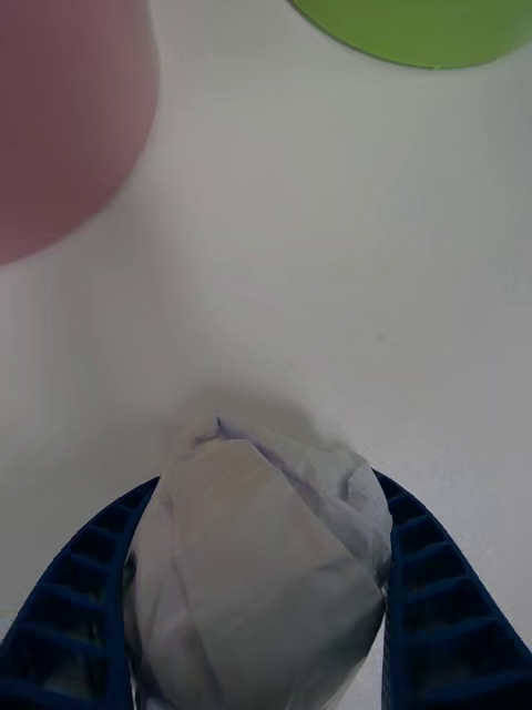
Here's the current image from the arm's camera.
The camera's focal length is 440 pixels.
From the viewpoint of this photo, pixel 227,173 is 0.163 m away.
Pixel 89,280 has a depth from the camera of 0.153 m.
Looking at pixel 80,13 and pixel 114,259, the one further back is pixel 114,259.
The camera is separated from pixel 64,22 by 0.093 m.
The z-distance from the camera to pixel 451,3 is 0.147 m.
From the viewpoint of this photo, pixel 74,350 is 0.149 m away.
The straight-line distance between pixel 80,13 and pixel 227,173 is 0.072 m.
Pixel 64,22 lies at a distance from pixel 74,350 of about 0.092 m.
